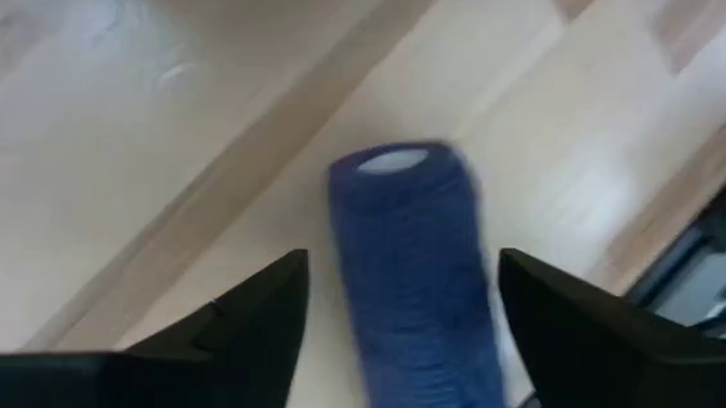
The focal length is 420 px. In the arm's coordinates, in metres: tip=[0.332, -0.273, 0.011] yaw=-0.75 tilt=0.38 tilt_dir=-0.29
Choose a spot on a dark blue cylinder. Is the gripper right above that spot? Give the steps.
Dark blue cylinder: pixel (407, 272)
Where the gripper would land: (410, 264)
Error right in the image ≈ -0.002 m
Error up in the image ≈ -0.001 m
Image right, in the arm's axes = (cos(yaw), sin(yaw)) = (cos(-0.75), sin(-0.75)) = (0.732, -0.682)
Image up, in the arm's axes = (-sin(yaw), cos(yaw)) = (0.682, 0.732)
Move = error right × image right + error up × image up = -0.002 × (0.732, -0.682) + (-0.001) × (0.682, 0.732) = (-0.002, 0.001) m
Target = tip + move = (0.332, -0.273) + (-0.002, 0.001) = (0.330, -0.272) m
Length of the move = √((-0.002)² + 0.001²) = 0.002 m
Lined up (within 0.02 m)? 0.002 < 0.02, so yes
